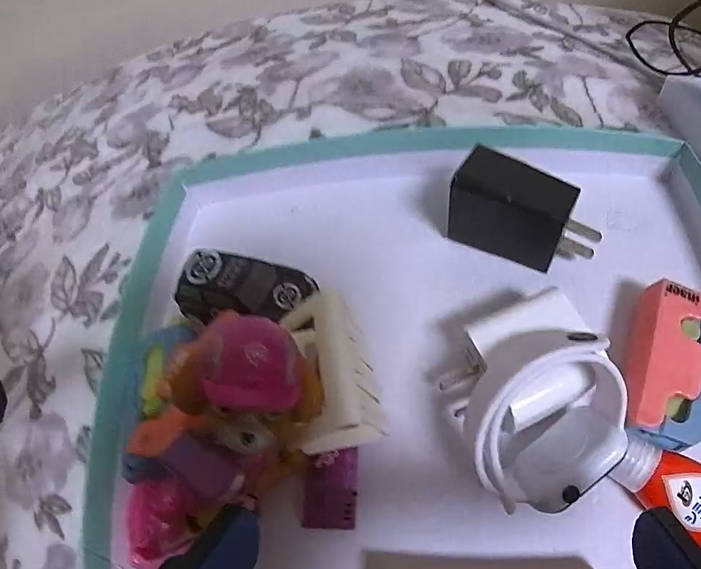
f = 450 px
depth check: the surface at (523, 285) vs the surface at (430, 531), which is farther
[A] the surface at (523, 285)
[B] the surface at (430, 531)

A

Which object has the greater depth, the surface at (608, 147) or the surface at (549, 120)?
[A] the surface at (608, 147)
[B] the surface at (549, 120)

B

which is nearer, the surface at (391, 222) or the surface at (500, 530)
[A] the surface at (391, 222)
[B] the surface at (500, 530)

B

please estimate depth for the surface at (197, 92)
[A] 36.5 cm
[B] 20.8 cm
[C] 64.2 cm
[D] 11.8 cm

A

Estimate how far the surface at (430, 531) lies from the surface at (500, 530) in the physical scene.
[A] 4.9 cm
[B] 2.5 cm

B

